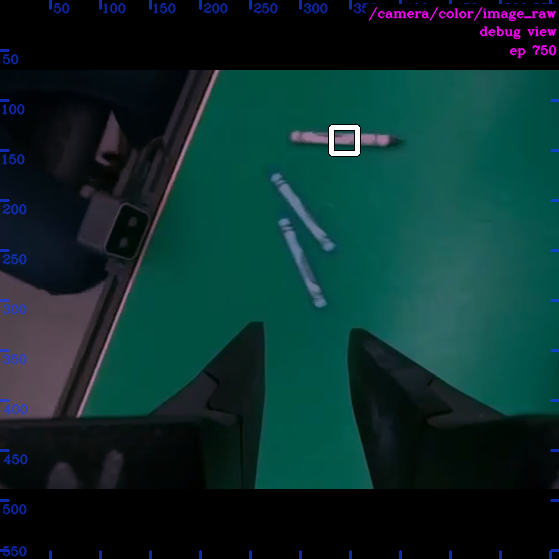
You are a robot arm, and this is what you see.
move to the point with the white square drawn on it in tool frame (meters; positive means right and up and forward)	[0.05, 0.06, 0.23]
